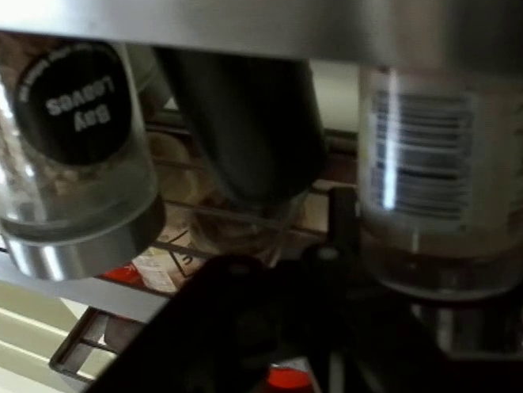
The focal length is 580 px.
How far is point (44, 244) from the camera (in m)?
0.15
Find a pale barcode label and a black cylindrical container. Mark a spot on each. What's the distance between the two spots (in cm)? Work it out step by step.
Pale barcode label: pixel (420, 124), depth ≈ 11.6 cm
Black cylindrical container: pixel (244, 96), depth ≈ 14.8 cm
Difference across the image ≈ 4.0 cm
Depth difference = 14.8 − 11.6 = 3.2 cm
Total distance = √(difference across the image² + depth difference²) = √(4.0² + 3.2²) = 5.1 cm
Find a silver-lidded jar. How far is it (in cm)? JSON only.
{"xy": [40, 88], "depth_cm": 13.0}
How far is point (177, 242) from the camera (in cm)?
21.2
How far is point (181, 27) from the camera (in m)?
0.10
